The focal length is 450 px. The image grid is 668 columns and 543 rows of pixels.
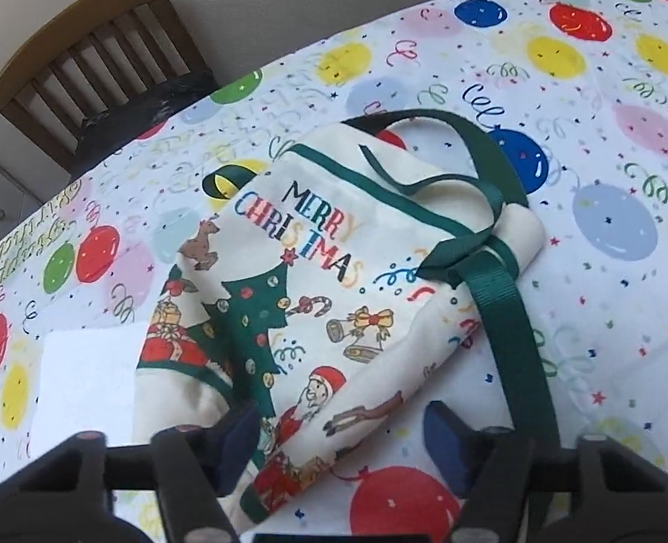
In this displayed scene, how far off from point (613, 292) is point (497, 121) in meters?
0.12

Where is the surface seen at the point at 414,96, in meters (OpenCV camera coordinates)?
(0.048, -0.107, 0.257)

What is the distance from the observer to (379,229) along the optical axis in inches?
7.78

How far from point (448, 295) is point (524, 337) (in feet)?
0.11

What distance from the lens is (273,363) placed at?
0.633 ft

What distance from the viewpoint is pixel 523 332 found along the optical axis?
0.14 metres

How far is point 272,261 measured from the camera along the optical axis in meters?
0.21

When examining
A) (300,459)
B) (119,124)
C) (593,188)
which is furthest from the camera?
(119,124)

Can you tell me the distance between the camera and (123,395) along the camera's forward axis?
8.59 inches

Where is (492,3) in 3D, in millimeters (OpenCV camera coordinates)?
(119, -208, 289)

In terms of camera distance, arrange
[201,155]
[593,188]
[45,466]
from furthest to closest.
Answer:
[201,155], [593,188], [45,466]

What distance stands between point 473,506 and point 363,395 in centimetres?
8.3

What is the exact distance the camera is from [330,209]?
0.677ft

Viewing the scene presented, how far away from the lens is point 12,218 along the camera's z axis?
0.85m

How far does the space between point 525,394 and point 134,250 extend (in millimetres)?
239

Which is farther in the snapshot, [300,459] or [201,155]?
[201,155]

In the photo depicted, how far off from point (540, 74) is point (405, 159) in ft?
0.40

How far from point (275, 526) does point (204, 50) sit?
99.5 centimetres

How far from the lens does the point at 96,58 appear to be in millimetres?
802

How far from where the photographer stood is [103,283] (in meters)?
0.27

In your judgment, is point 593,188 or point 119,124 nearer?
point 593,188

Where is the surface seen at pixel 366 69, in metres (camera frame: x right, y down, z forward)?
(0.021, -0.136, 0.283)

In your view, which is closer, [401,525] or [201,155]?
[401,525]
